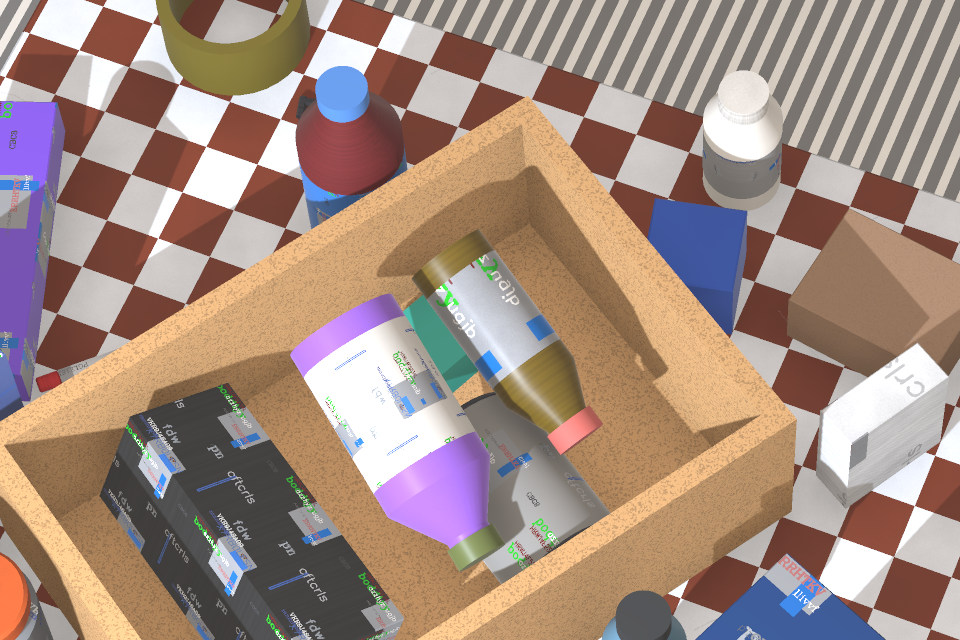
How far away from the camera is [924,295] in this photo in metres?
2.18

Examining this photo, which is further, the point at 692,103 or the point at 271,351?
the point at 692,103

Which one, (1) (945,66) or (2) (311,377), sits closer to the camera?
(2) (311,377)

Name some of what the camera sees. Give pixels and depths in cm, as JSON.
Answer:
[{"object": "bottle", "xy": [742, 143], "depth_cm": 220.2}]

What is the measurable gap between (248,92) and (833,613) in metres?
0.58

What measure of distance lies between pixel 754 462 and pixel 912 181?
0.97 meters

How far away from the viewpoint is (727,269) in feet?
7.17

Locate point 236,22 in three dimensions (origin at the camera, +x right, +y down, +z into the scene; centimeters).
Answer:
(-15.3, -18.7, 234.9)

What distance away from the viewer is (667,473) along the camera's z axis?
85.92 inches

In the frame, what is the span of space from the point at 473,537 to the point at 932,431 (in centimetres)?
28.9

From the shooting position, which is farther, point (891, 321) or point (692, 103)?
point (692, 103)

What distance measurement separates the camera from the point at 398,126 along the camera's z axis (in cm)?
216.6

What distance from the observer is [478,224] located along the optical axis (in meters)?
2.23

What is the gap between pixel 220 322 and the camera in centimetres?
212.5

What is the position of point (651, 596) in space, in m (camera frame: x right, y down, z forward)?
(0.092, 0.149, 2.009)

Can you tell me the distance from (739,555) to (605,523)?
0.478 feet

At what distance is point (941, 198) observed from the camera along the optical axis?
2264 millimetres

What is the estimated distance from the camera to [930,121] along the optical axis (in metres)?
3.03
